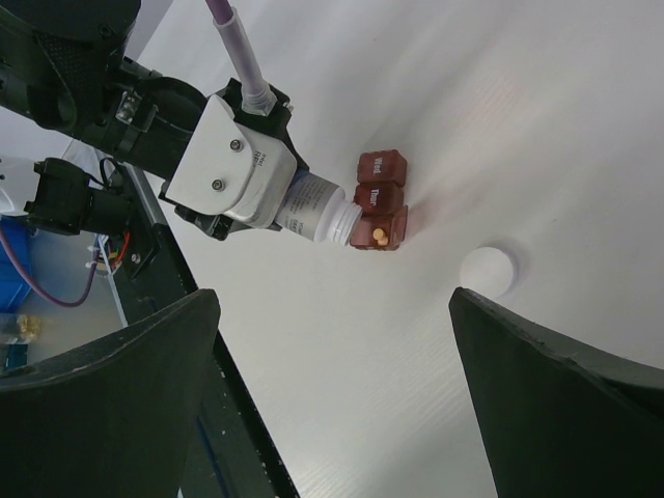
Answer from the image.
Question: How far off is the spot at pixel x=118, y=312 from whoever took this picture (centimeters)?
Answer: 57.6 centimeters.

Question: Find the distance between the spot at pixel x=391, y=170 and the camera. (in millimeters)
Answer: 342 millimeters.

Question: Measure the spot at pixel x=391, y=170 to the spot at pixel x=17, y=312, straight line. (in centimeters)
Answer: 80.5 centimeters.

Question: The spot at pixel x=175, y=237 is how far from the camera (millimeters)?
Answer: 539 millimeters.

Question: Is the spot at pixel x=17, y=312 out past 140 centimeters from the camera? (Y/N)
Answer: N.

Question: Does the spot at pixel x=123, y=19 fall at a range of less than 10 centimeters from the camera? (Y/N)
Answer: N.

